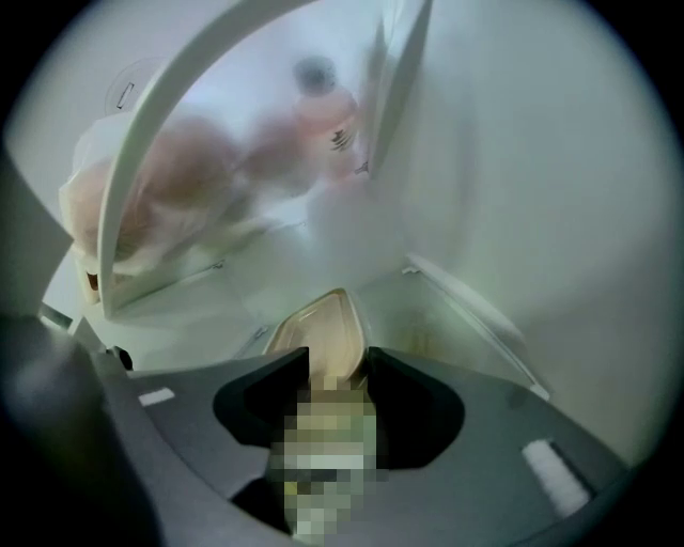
Out of the point at (307, 135) and the point at (250, 186), which one is the farther away? The point at (250, 186).
Along the viewing direction, how far away is the point at (420, 275)? 25.5 cm.
Of the two, the point at (268, 308) and the point at (377, 350), which one is farther back? The point at (268, 308).
Work out how far the point at (473, 222) is from the camera's viewpoint. 7.8 cm.
the depth at the point at (472, 258)? 9.5 cm.
Give an estimate of the distance between the point at (250, 186) and the point at (377, 350). 16.7 cm.
